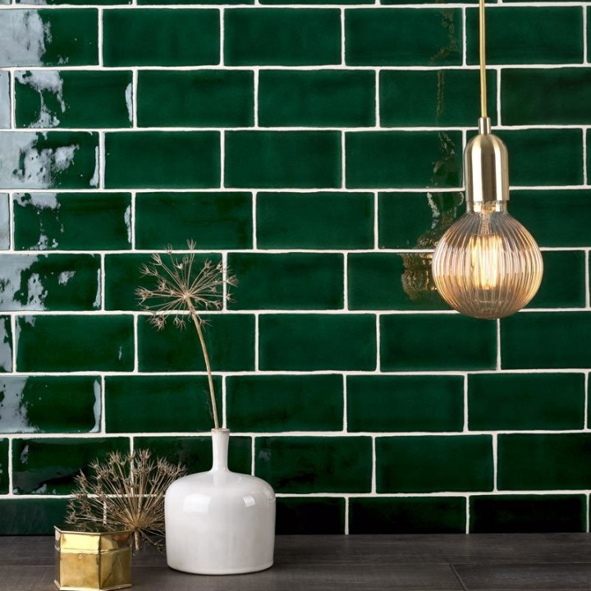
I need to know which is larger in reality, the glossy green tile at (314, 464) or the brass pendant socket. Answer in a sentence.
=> The glossy green tile is bigger in reality.
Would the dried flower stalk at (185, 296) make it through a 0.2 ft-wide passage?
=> no
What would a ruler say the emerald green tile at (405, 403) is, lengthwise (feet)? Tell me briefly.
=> Roughly 0.5 ft at its longest.
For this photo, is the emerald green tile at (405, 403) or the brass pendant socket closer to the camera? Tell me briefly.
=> Going with the brass pendant socket.
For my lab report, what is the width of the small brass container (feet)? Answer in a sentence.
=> I'd put it at 0.3 ft.
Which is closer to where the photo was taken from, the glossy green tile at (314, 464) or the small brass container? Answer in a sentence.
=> The small brass container is the nearer one.
